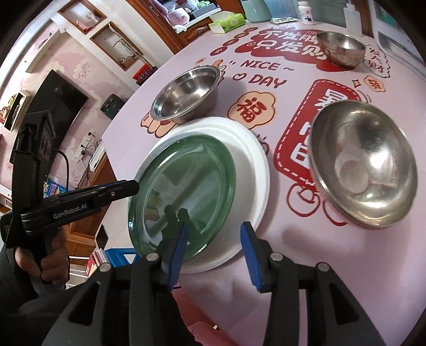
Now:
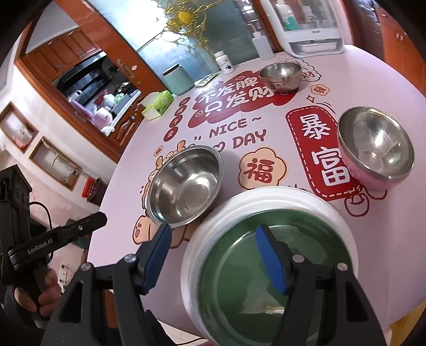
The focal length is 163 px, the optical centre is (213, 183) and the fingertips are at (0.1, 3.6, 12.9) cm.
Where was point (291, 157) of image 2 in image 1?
[284, 113]
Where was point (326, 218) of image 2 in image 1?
[252, 179]
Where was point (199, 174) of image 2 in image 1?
[203, 90]
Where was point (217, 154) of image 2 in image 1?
[217, 77]
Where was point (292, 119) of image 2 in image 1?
[319, 85]
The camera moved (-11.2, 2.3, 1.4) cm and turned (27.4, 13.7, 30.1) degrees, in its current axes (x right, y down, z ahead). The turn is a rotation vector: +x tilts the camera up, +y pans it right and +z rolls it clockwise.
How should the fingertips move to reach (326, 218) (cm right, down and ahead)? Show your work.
Match in image 1: (252, 179)
Lens distortion: too large to triangulate
Depth by eye ≈ 15.4 cm
Right of the camera ≈ 13.2 cm
Down from the camera ≈ 4.1 cm
From the fingertips = (right, down, depth) - fingertips = (13.2, 4.1, 15.4) - (0.1, 3.6, 12.9) = (13.1, 0.5, 2.5) cm
Would the fingertips close on that exact spot? no
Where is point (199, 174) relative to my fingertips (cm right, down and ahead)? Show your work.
Match in image 1: (203, 90)
Lens distortion: too large to triangulate
Depth by eye ≈ 30.7 cm
Right of the camera ≈ -2.8 cm
Down from the camera ≈ -1.7 cm
From the fingertips = (right, down, depth) - fingertips = (-2.8, -1.7, 30.7) - (0.1, 3.6, 12.9) = (-2.9, -5.3, 17.8) cm
Would the fingertips close on that exact spot? no
